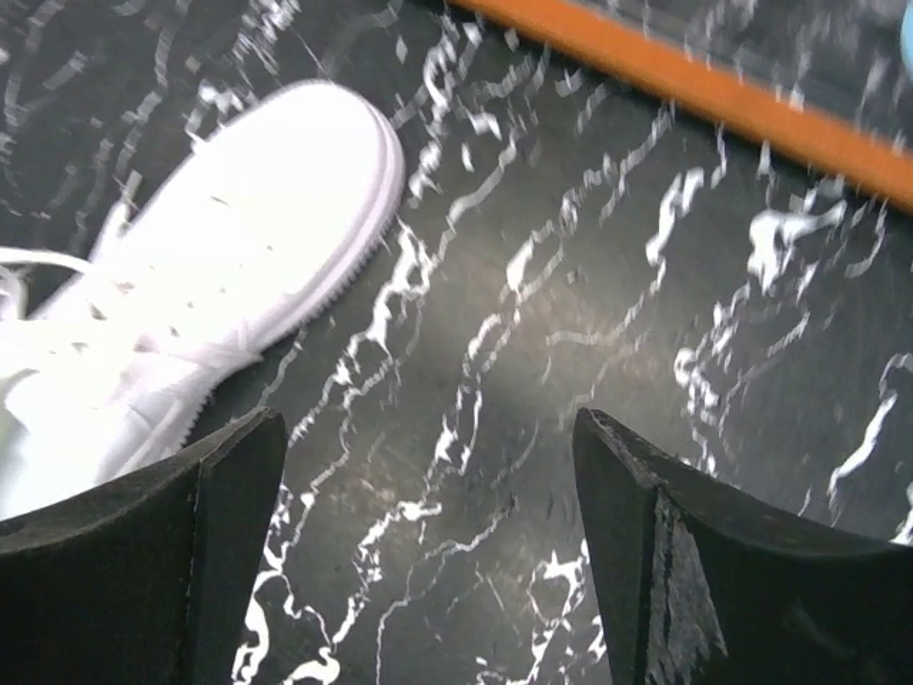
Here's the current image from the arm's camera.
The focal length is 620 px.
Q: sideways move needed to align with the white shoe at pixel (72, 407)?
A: Something like 13.7 centimetres left.
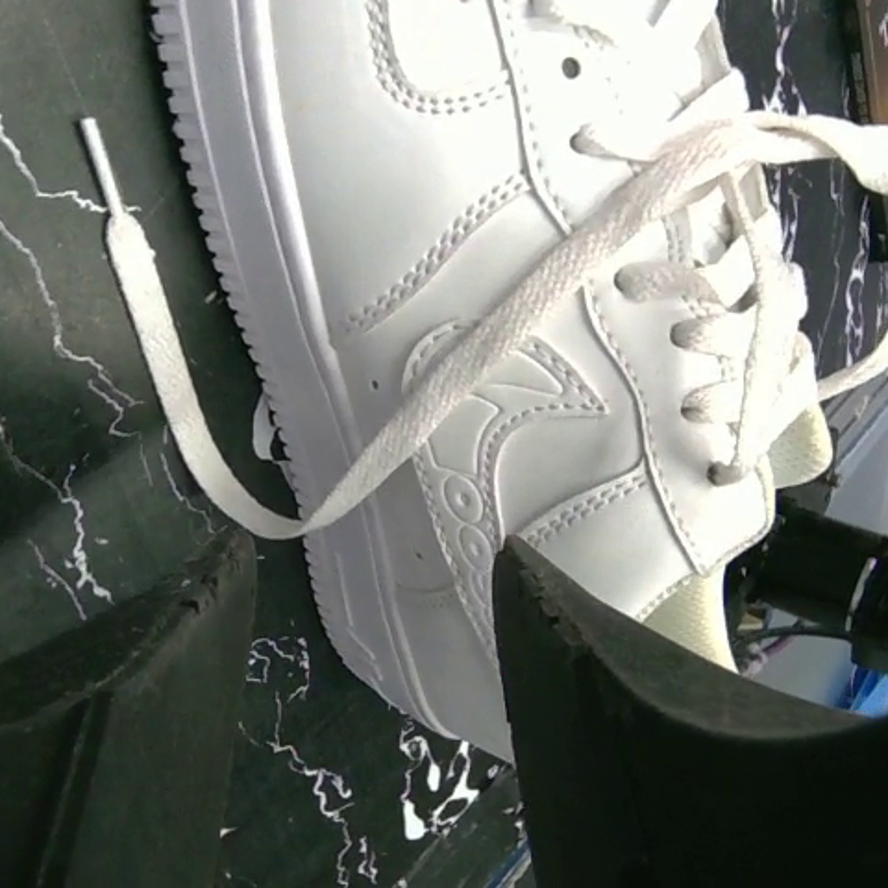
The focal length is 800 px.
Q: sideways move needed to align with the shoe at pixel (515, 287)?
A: Something like 2.7 centimetres right.
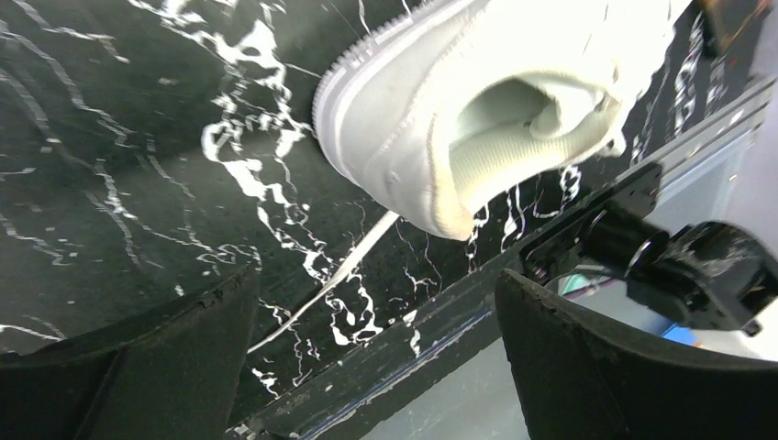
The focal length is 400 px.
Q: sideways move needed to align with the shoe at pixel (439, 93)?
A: Something like 2.5 centimetres right.
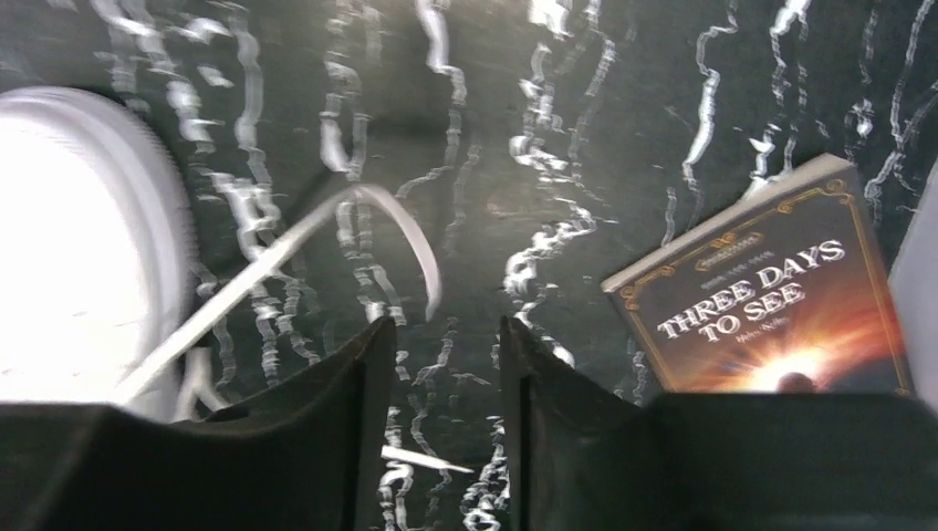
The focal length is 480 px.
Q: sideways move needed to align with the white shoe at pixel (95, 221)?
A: Something like 15.0 centimetres left.
